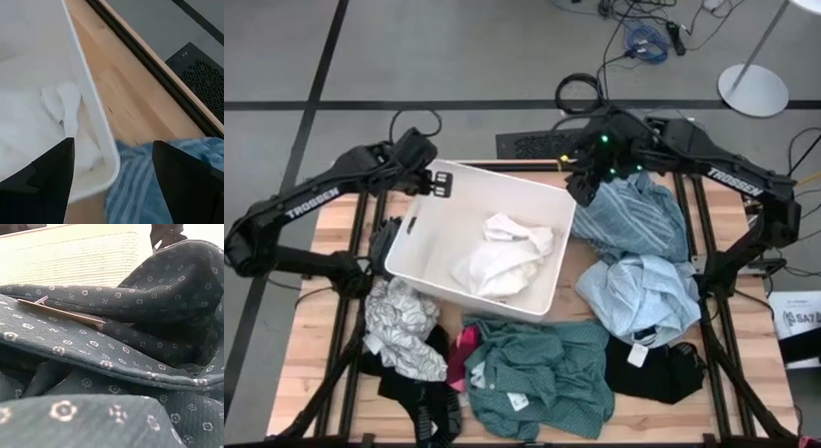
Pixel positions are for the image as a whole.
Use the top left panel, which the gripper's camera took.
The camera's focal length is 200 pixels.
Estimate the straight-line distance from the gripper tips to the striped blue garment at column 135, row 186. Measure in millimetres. Looks like 228 millimetres.
